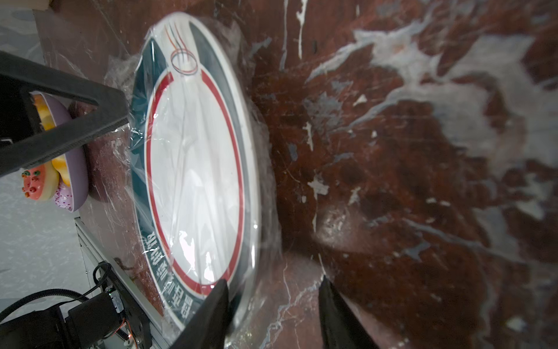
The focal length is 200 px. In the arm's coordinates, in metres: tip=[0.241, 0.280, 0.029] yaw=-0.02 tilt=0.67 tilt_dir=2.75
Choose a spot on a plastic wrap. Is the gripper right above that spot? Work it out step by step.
Plastic wrap: pixel (202, 190)
Where the gripper would land: (296, 263)
Error right in the image: about -0.068 m
Error up in the image: about 0.031 m
Image right, in the arm's axes = (cos(yaw), sin(yaw)) = (cos(-0.02), sin(-0.02)) = (1.000, -0.020)
Image up, in the arm's axes = (-sin(yaw), cos(yaw)) = (0.020, 1.000)
Move = error right * image right + error up * image up = -0.068 * (1.000, -0.020) + 0.031 * (0.020, 1.000) = (-0.067, 0.032) m
New position = tip + move = (0.241, 0.280) + (-0.067, 0.032) = (0.174, 0.312) m
Distance to move = sqrt((-0.067)^2 + 0.032^2) = 0.074 m
Lined up (within 0.02 m)? 0.074 >= 0.02, so no
